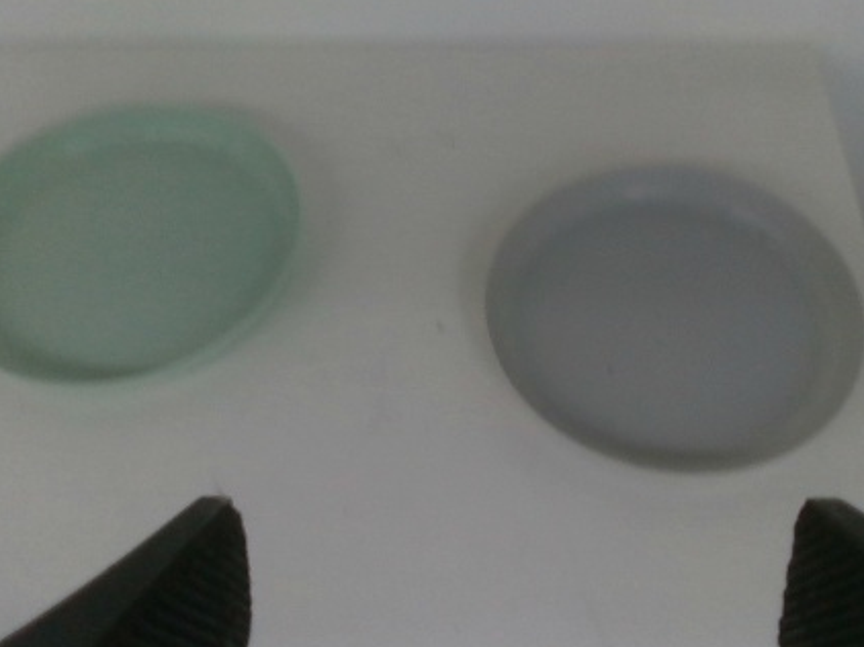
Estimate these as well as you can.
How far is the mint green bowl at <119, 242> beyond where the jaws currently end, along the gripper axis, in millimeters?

approx. 380 millimeters

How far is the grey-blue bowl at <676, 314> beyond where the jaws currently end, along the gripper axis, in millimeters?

approx. 345 millimeters

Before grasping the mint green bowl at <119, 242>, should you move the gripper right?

no

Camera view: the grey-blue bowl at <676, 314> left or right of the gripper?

right

